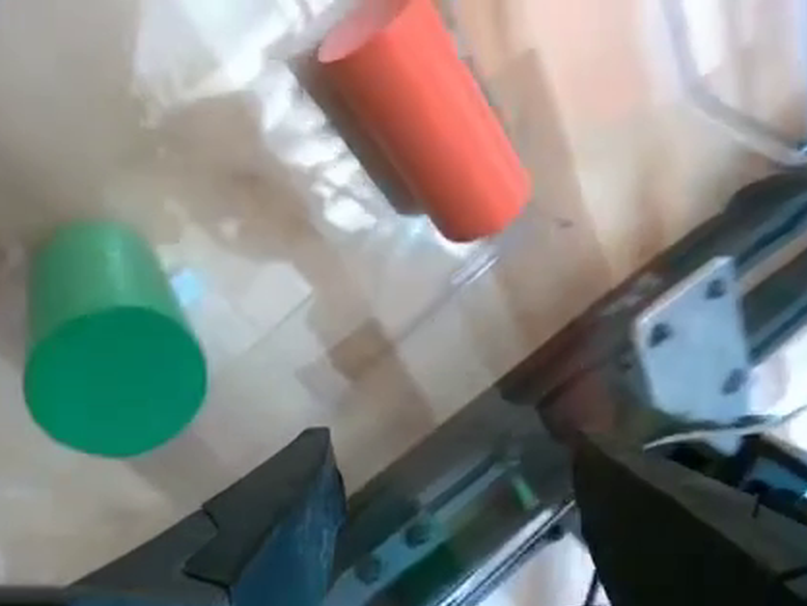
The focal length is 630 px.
To set a block down between the orange cylinder at pixel 398,74 and the green cylinder at pixel 114,377 in the image, which side of the green cylinder at pixel 114,377 should it go on, left or right?
=> right
In the camera view, does sliding the green cylinder at pixel 114,377 away from the orange cylinder at pixel 398,74 mean moving it right or left?
=> left
